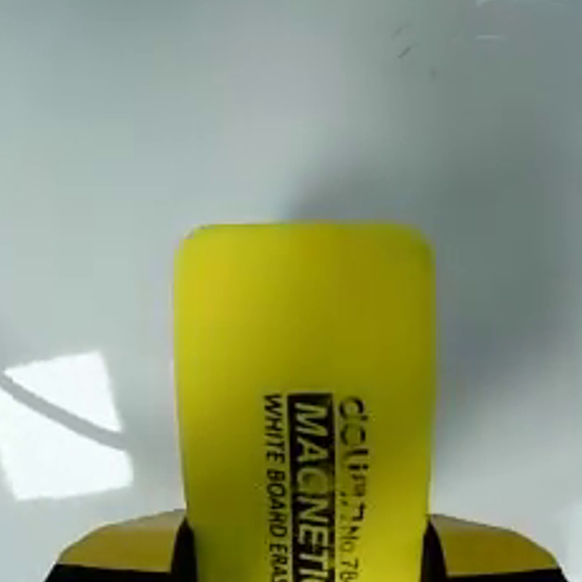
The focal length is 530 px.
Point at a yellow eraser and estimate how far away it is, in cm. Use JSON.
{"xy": [303, 318], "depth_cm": 9.1}
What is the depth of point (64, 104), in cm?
16.5
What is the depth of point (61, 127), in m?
0.165
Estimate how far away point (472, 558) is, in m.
0.079
